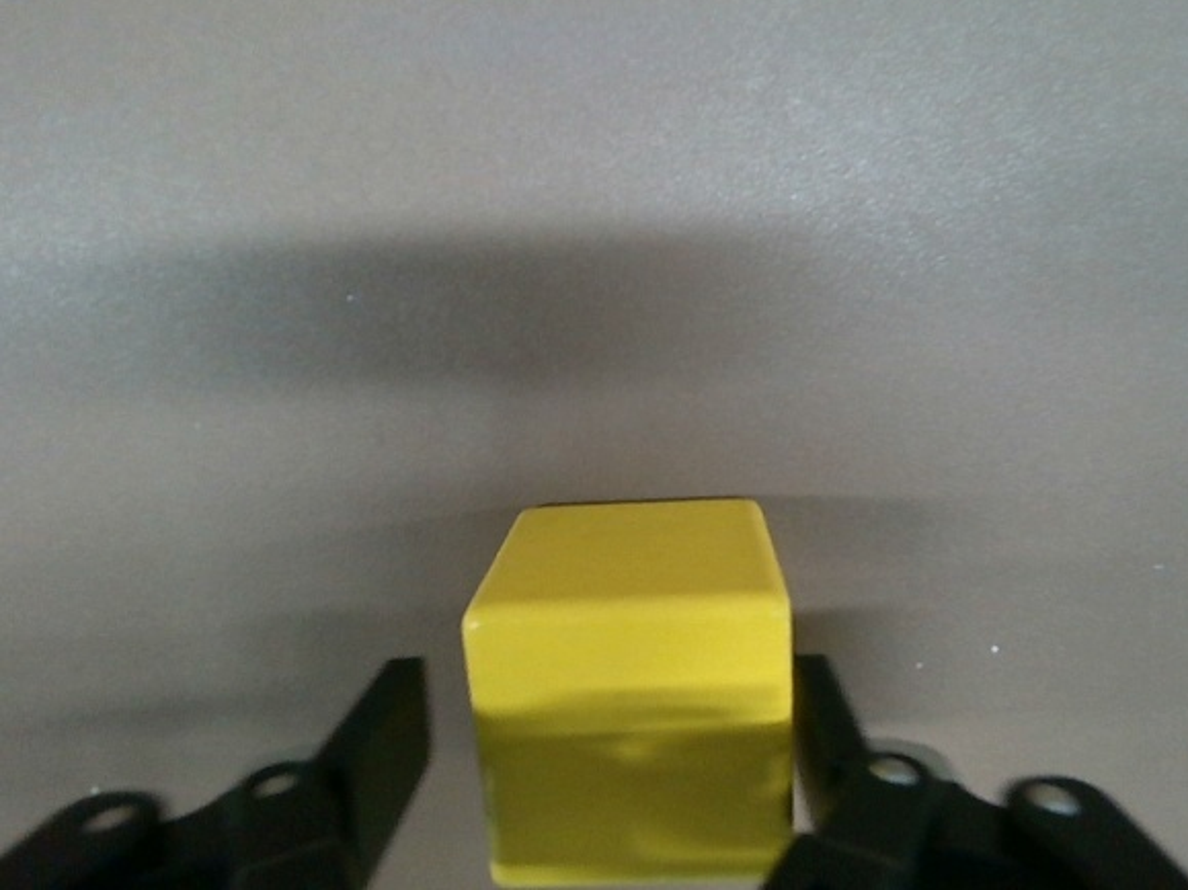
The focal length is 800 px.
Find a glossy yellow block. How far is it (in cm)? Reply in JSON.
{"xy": [626, 628], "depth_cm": 12.0}
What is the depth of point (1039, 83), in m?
0.15
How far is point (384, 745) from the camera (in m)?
0.13
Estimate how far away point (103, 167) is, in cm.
15.4
